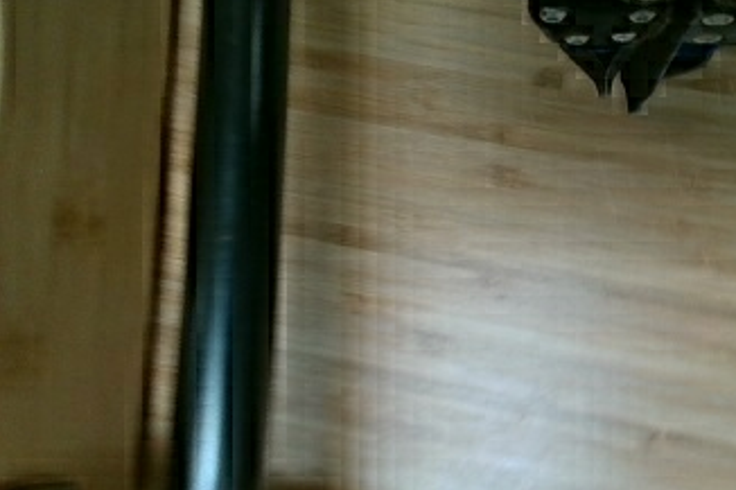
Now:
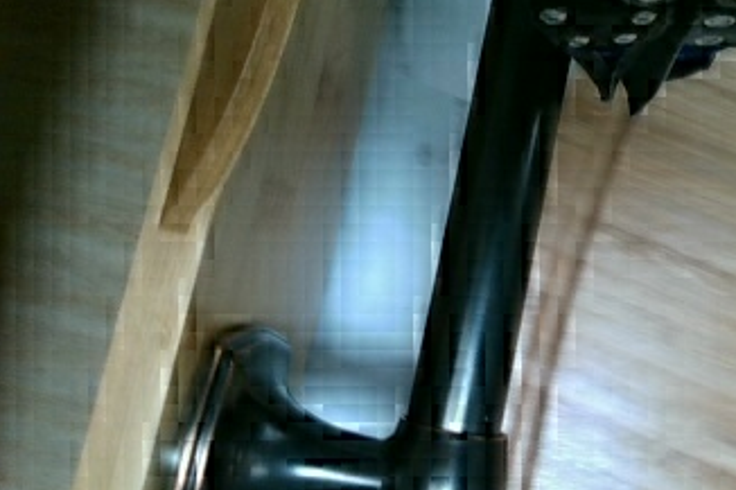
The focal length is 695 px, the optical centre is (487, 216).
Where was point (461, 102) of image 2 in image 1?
out of view
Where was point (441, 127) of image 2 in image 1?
out of view
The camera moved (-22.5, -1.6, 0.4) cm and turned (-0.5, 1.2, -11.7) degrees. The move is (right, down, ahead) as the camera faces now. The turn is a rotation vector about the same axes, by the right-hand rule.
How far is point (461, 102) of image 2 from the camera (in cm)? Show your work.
Match in image 1: out of view, so can't triangulate
Depth by eye ≈ 23.9 cm
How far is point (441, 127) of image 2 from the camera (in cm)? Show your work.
Match in image 1: out of view, so can't triangulate
Depth by eye ≈ 23.8 cm
